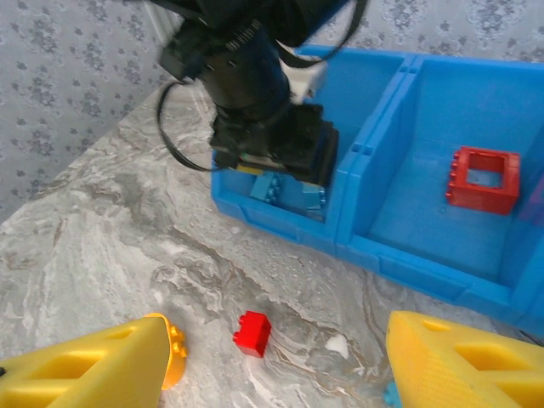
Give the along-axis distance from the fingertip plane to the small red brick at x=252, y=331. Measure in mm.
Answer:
148 millimeters.
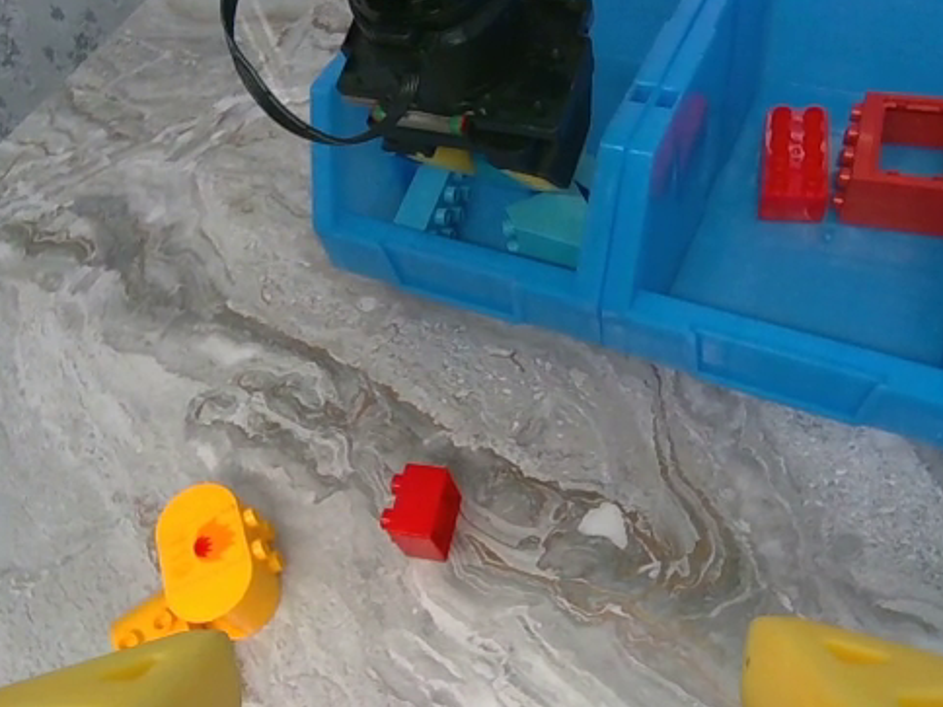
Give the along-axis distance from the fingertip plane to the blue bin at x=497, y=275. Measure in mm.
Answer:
260 millimeters.
